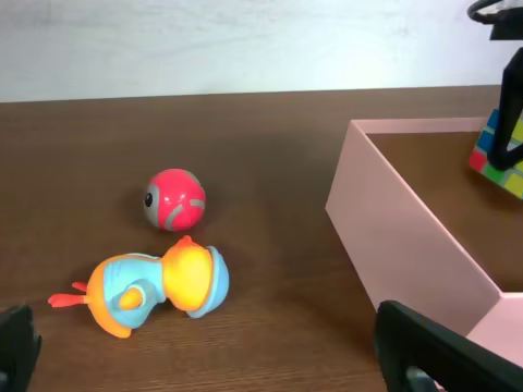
Q1. What is the fingertip distance to the cube?
A1. around 12.8 inches

Q2. The red ball, left of the hand or right of it?
A2. left

Q3. Distance of the container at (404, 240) from the gripper fingertips?
A3. around 7.7 inches

Q4. Operator check: the orange-and-blue duck toy left or right of TCP?
A4. left

Q5. Does the TCP fall short of the red ball after 20 inches along its heading? Yes or no?
A5. no

Q6. In the approach direction, what's the distance between the fingertips and the orange-and-blue duck toy?
A6. around 4.6 inches

